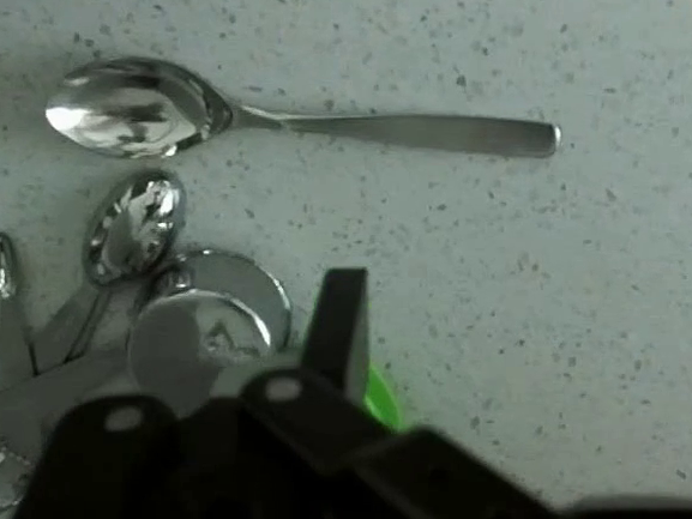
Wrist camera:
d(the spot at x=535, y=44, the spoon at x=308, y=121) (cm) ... 7.9
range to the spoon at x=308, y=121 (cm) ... 29.4
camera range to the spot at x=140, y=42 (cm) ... 29.3
